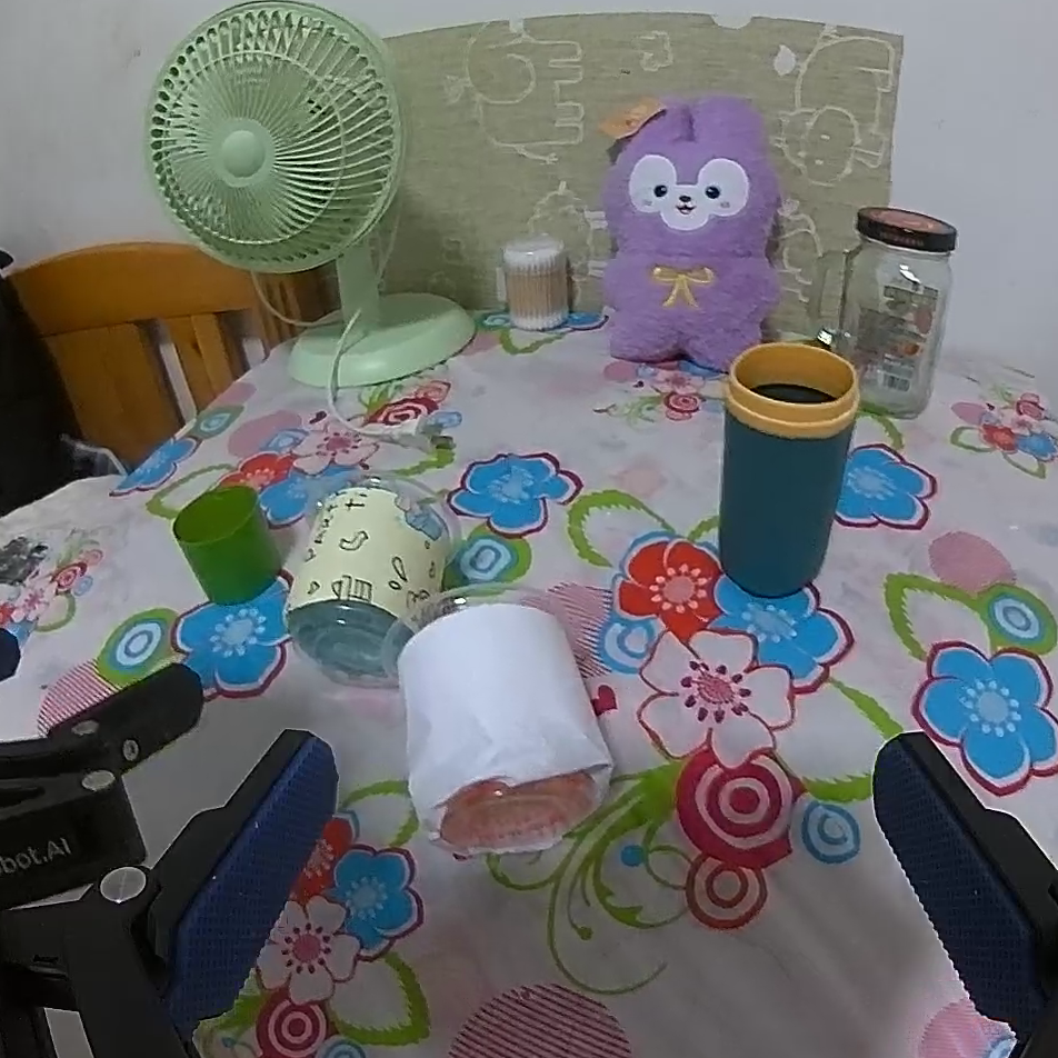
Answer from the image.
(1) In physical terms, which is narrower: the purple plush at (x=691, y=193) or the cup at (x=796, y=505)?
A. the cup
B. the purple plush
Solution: A.
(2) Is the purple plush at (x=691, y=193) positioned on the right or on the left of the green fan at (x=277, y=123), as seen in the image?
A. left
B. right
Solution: B.
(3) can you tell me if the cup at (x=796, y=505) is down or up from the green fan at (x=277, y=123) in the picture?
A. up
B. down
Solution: B.
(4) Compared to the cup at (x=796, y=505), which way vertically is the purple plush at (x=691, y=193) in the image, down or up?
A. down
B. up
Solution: B.
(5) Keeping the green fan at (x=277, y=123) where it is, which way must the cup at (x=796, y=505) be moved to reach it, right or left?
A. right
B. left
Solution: B.
